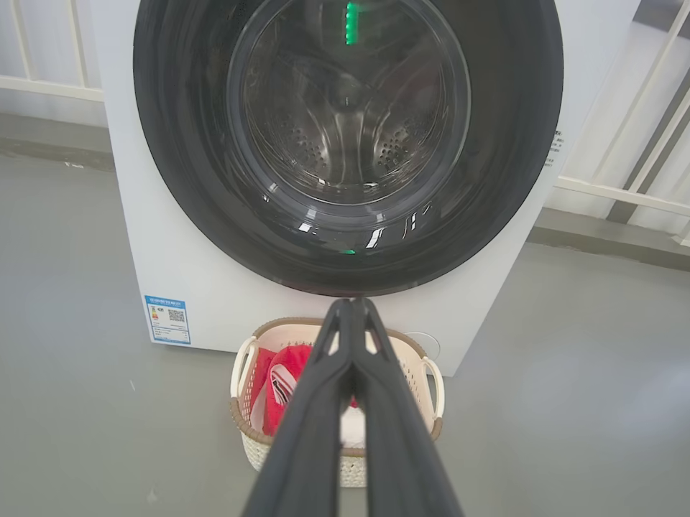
<question>What is the distance between the camera and the spot at pixel (606,467)?</question>
<answer>24.0 inches</answer>
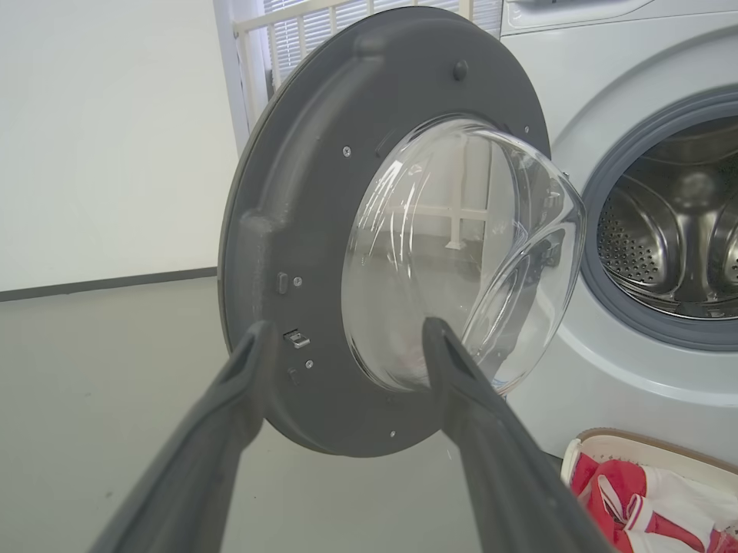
<question>What is the distance between the camera and the spot at pixel (371,427)?</question>
<answer>15.5 inches</answer>
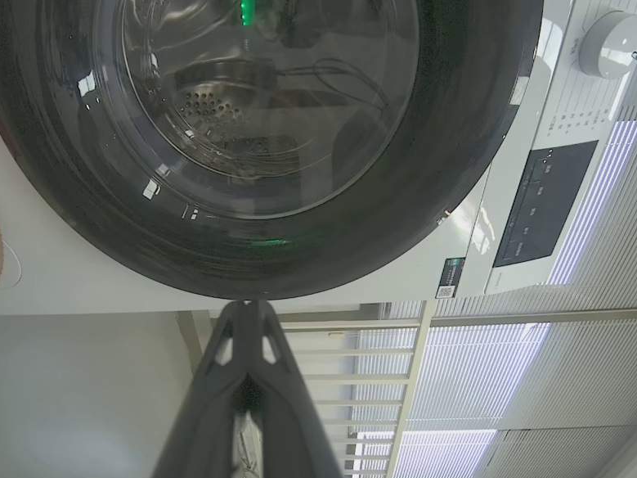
<question>What is the distance between the camera and the spot at pixel (473,171)?</question>
<answer>16.4 inches</answer>
